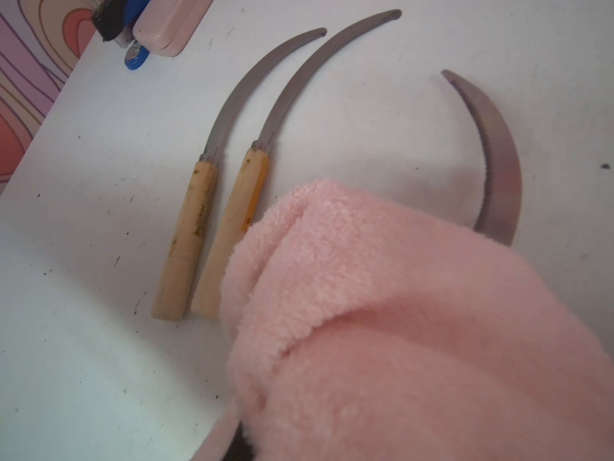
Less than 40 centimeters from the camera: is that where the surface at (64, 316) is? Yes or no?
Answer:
Yes
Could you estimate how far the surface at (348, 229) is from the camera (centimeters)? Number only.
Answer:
7.8
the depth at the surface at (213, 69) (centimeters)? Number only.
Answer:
29.1
